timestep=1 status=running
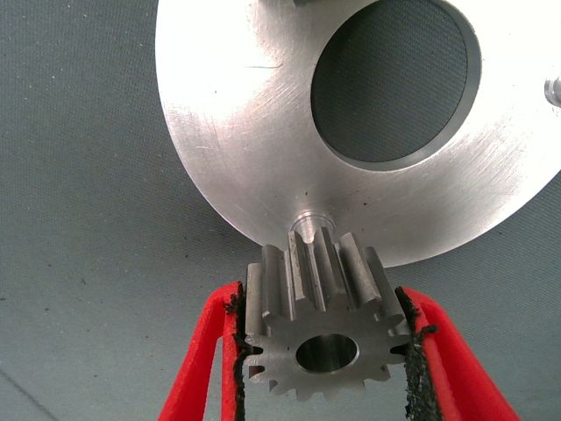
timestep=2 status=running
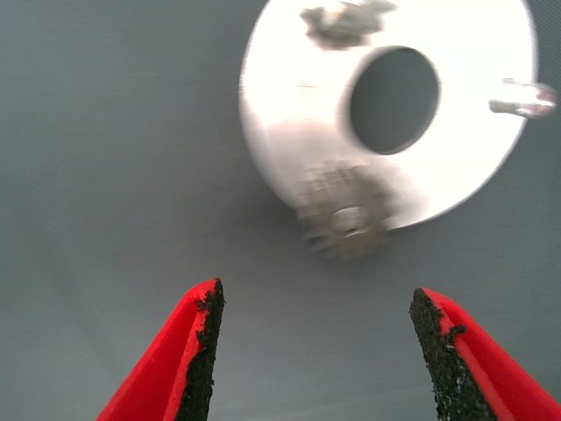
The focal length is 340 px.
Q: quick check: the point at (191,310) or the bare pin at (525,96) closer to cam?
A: It looks like the point at (191,310) is nearer.
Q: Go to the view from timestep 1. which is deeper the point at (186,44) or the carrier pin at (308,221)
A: I'd go with the carrier pin at (308,221).
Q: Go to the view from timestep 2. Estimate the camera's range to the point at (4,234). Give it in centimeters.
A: Looks like 18.6 cm.
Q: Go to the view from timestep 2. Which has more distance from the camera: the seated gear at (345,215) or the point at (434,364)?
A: That's the seated gear at (345,215).
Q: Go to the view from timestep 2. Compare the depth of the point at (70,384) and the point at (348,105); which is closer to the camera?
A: That's the point at (348,105).
